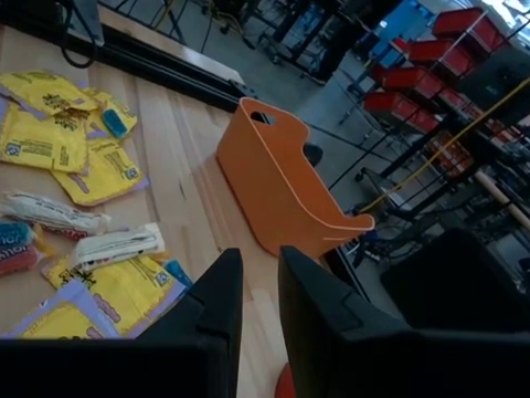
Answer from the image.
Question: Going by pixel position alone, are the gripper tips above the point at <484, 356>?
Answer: Yes

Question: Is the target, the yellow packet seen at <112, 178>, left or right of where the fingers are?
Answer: Left

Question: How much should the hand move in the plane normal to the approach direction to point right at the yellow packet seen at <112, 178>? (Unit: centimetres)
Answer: Left by 10.8 centimetres; down by 4.1 centimetres

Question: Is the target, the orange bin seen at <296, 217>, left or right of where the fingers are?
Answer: Right

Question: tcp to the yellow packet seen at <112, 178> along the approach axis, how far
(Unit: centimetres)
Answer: 21.9 centimetres

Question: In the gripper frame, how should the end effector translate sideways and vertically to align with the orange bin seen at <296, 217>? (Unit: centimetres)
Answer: Right by 6.8 centimetres; down by 8.6 centimetres

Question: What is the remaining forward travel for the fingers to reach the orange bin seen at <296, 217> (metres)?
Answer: 0.236 metres

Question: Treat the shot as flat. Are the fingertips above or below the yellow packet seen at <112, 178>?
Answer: Below

